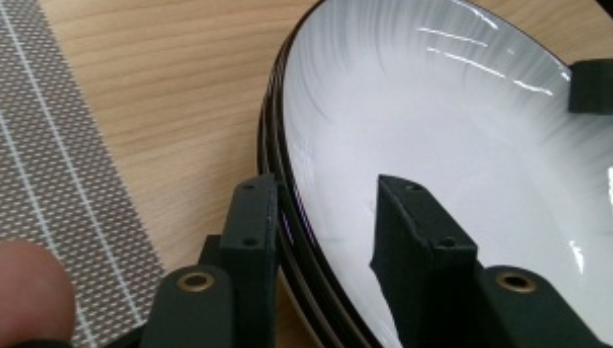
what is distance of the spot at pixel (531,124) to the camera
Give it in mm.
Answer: 210 millimetres
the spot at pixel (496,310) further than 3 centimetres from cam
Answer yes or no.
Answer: Yes
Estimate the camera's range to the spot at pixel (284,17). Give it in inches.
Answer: 8.4 inches
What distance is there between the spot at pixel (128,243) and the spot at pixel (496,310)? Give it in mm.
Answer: 101 millimetres
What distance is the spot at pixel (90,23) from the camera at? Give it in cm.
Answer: 15.9 centimetres
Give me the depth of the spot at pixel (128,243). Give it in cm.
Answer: 12.6 centimetres
